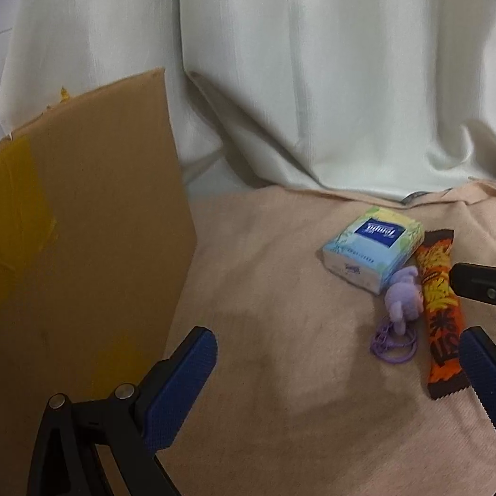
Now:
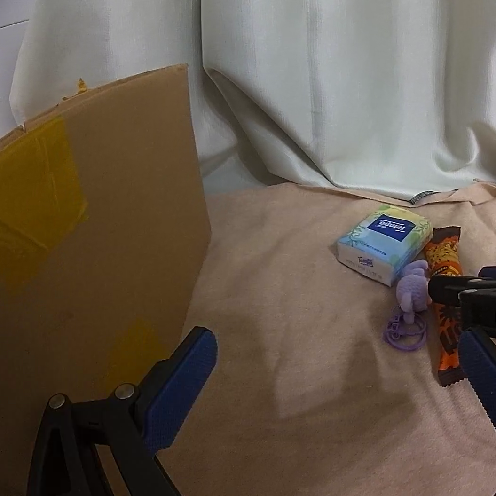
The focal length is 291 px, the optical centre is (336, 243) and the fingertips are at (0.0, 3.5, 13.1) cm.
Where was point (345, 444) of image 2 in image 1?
[329, 460]
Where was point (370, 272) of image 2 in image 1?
[358, 280]
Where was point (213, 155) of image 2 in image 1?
[199, 159]
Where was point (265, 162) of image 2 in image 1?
[251, 165]
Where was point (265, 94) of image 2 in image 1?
[247, 96]
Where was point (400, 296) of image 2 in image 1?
[389, 305]
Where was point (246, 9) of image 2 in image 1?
[225, 9]
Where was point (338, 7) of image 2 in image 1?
[321, 3]
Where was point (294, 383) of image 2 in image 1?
[279, 395]
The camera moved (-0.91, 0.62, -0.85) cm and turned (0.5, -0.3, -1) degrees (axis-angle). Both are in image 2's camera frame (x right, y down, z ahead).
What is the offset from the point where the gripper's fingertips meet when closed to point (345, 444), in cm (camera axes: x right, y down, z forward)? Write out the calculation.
Same point in image 1: (329, 460)
Lens distortion: too large to triangulate
Depth by eye ≈ 12.7 cm
Right of the camera ≈ 0.5 cm
Down from the camera ≈ 10.7 cm
From the fingertips = (right, down, depth) − fingertips = (0.5, 10.7, 12.7) − (0.0, 3.5, 13.1) = (0.5, 7.2, -0.4) cm
If I closed now, would that point be between the fingertips? no
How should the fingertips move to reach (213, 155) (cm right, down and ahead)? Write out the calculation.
Same point in image 1: (199, 159)
Lens distortion: too large to triangulate
Depth by eye ≈ 28.9 cm
Right of the camera ≈ -13.5 cm
Down from the camera ≈ -9.6 cm
From the fingertips = (right, down, depth) − fingertips = (-13.5, -9.6, 28.9) − (0.0, 3.5, 13.1) = (-13.5, -13.1, 15.8) cm
If I closed now, would that point be between the fingertips? no
